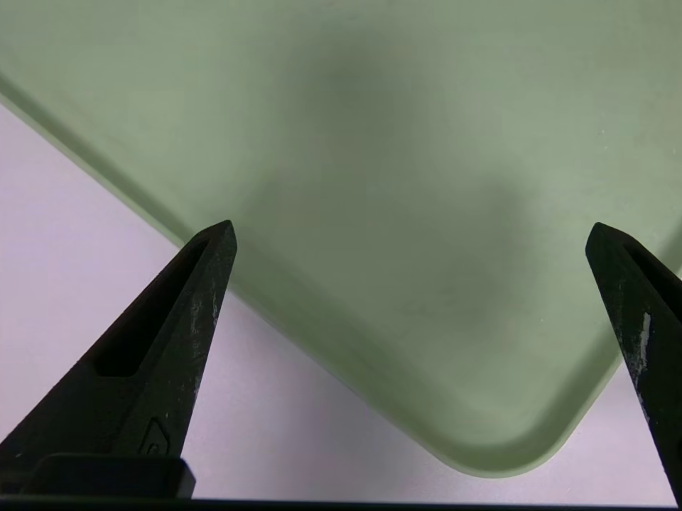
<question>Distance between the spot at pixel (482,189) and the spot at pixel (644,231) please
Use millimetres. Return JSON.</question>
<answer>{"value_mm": 73}</answer>
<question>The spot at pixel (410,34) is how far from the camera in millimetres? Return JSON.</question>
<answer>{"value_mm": 203}</answer>
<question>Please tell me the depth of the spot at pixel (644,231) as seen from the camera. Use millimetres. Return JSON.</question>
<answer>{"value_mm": 189}</answer>
